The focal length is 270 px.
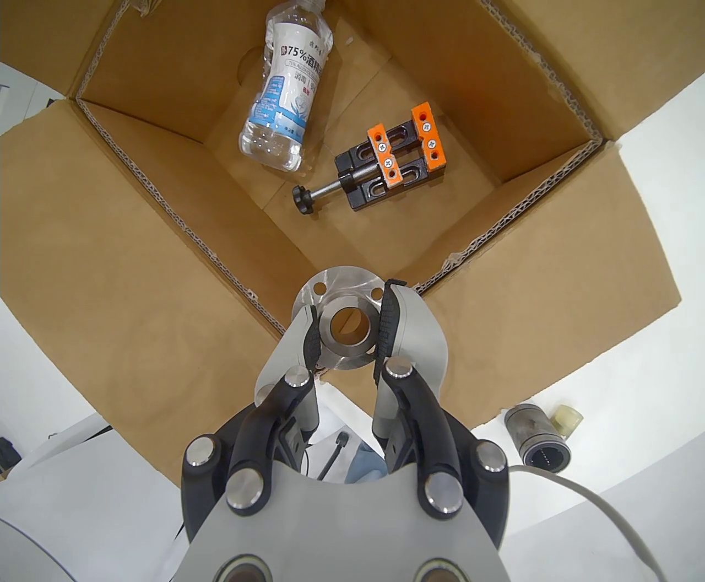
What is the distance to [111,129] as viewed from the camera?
0.201m

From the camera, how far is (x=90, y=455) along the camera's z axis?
0.974ft

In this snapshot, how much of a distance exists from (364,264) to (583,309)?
22.0 cm

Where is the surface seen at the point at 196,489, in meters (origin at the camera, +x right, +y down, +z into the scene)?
(-0.035, 0.045, 0.063)

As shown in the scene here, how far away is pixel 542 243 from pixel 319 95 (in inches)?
11.05

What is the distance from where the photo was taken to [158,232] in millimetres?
193

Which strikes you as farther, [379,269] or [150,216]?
[379,269]

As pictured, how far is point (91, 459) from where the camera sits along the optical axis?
29.4 centimetres

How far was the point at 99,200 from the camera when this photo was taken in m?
0.186

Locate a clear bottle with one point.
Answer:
(287, 87)

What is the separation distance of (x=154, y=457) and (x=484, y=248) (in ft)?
0.821

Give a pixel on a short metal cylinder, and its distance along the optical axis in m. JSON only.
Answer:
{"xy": [537, 438], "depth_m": 0.286}

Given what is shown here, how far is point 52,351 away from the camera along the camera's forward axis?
0.169 meters

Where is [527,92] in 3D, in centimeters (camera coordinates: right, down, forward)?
(11.1, -12.5, 14.8)

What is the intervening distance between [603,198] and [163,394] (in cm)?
29.6

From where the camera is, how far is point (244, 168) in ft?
1.089

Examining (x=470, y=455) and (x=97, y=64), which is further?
(x=97, y=64)

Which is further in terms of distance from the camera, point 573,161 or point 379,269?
point 379,269

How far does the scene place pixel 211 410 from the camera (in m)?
0.186
